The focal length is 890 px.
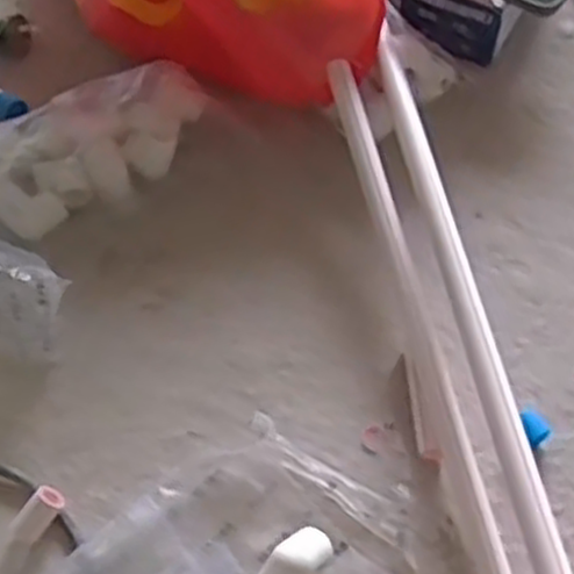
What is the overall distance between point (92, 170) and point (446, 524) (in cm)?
39.9

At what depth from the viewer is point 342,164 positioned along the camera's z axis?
0.757 meters

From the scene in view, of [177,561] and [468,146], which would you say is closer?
[177,561]

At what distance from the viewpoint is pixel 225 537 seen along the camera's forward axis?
1.996 ft

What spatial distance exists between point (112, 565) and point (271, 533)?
10.6 centimetres

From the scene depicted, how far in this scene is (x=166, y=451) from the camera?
642 millimetres

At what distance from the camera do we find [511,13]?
2.495ft

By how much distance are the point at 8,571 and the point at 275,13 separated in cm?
48.4

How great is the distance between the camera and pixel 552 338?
671 mm

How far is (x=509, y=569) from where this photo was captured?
1.887ft

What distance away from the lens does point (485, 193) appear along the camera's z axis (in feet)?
2.428

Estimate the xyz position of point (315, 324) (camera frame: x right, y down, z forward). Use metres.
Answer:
(0.022, 0.029, 0.694)

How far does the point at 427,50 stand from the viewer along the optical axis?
764 mm

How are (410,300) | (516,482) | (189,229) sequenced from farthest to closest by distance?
(189,229) → (410,300) → (516,482)

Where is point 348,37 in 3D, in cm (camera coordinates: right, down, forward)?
(5.2, -21.2, 75.6)

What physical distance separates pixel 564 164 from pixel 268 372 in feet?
1.048

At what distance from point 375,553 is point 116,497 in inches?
7.12

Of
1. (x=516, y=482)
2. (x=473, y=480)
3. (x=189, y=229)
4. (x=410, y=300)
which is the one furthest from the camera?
(x=189, y=229)

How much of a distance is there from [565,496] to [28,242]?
44.6cm

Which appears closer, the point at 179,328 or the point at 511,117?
the point at 179,328

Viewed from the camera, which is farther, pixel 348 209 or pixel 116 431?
pixel 348 209

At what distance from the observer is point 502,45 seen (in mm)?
800

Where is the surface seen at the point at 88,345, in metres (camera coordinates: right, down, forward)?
(-0.150, 0.044, 0.683)
